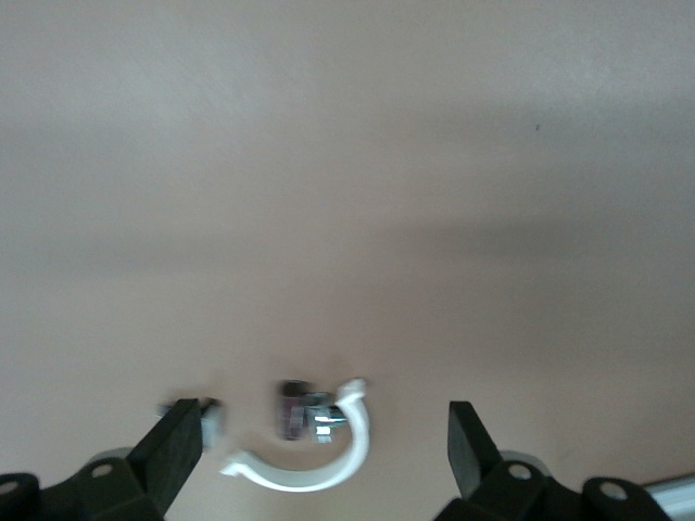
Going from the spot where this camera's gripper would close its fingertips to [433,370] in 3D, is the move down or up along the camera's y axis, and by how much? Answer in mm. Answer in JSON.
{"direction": "down", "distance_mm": 53}

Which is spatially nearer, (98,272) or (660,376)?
(98,272)

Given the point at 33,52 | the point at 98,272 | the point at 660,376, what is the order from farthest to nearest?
the point at 660,376 > the point at 98,272 > the point at 33,52

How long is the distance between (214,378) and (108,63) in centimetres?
32.2

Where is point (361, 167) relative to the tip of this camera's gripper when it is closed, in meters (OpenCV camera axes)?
(0.019, -0.150, 0.215)

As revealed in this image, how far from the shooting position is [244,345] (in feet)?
1.477

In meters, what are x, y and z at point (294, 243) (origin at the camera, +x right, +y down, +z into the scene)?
(-0.054, -0.021, 0.407)

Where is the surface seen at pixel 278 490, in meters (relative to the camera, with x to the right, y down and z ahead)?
(-0.092, 0.285, 0.529)

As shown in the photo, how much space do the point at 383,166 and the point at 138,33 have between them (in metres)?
0.231

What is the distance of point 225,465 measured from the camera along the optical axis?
20.25 inches

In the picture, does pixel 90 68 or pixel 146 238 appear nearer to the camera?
pixel 90 68

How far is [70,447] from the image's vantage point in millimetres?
509

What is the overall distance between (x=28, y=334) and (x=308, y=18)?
1.416 feet

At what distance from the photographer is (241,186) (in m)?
0.388

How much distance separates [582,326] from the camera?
43.6cm

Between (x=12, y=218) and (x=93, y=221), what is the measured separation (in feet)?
0.258

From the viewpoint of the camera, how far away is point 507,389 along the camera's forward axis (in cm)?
46.6

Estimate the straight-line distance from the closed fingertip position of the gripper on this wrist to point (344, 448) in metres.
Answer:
0.371

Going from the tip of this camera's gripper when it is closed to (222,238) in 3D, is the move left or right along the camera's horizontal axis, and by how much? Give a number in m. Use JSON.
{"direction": "left", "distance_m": 0.114}

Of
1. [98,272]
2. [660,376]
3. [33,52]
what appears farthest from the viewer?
[660,376]

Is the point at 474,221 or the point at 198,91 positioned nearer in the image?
the point at 198,91

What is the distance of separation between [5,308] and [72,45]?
0.280m

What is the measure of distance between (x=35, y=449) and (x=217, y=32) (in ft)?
1.733

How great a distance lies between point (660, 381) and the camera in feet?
1.516

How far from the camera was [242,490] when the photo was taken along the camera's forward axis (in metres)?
0.529

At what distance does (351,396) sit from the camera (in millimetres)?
454

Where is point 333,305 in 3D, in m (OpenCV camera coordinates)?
(-0.017, 0.041, 0.430)
